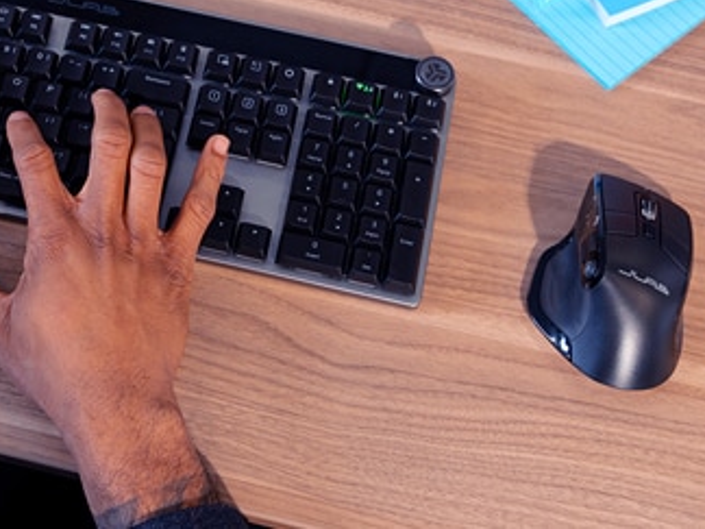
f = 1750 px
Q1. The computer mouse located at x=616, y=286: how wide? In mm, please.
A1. 84

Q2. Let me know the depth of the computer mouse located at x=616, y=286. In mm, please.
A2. 950

